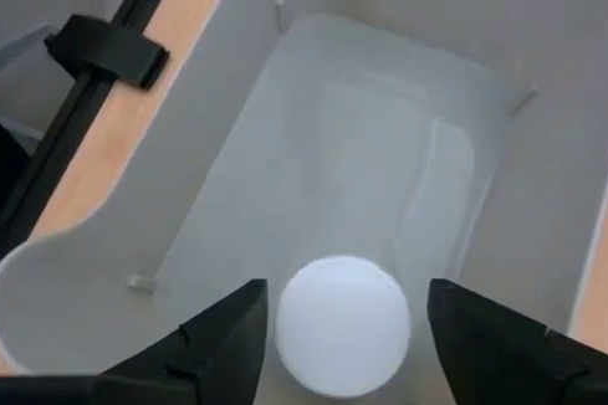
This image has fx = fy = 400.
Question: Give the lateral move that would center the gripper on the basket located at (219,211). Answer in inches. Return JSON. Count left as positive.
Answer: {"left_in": 2.0}

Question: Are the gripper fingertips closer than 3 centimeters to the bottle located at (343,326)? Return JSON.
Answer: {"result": true}

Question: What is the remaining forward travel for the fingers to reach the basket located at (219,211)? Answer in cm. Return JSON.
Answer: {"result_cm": 8.2}

